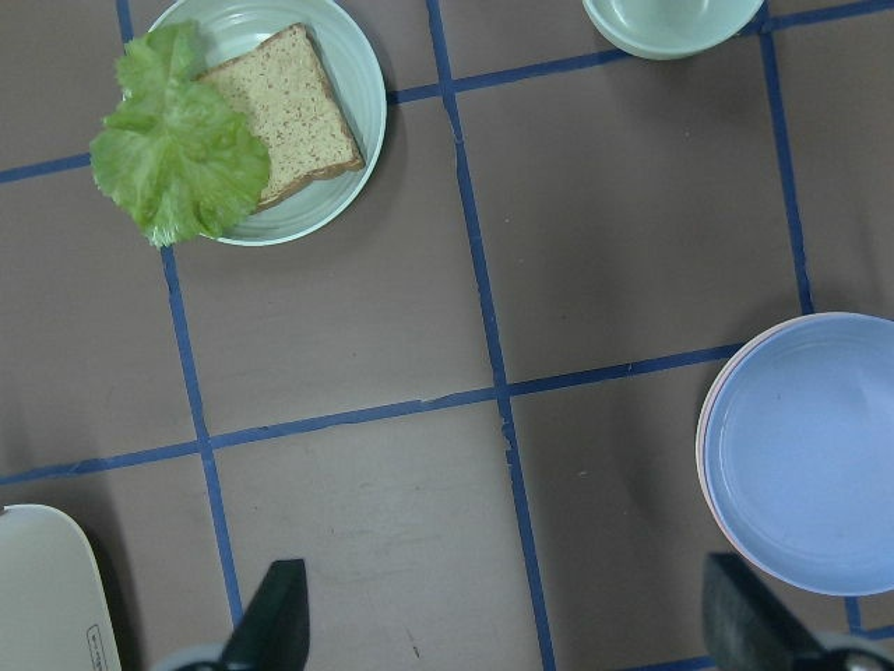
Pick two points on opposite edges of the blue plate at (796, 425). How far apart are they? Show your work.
Physical size: about 19.7 cm
Edge pixels: (795, 319), (795, 585)
Size in pixels = 585 - 319 = 266 px
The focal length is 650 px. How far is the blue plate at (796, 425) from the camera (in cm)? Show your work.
Distance from the camera = focal length * physical size / size in pixels = 650 * 19.7 / 266 = 48.1 cm
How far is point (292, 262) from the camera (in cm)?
51.7
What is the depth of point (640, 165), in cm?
50.1
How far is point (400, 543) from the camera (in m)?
0.519
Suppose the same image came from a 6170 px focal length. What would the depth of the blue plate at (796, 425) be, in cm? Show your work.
Distance from the camera = focal length * physical size / size in pixels = 6170 * 19.7 / 266 = 457.0 cm
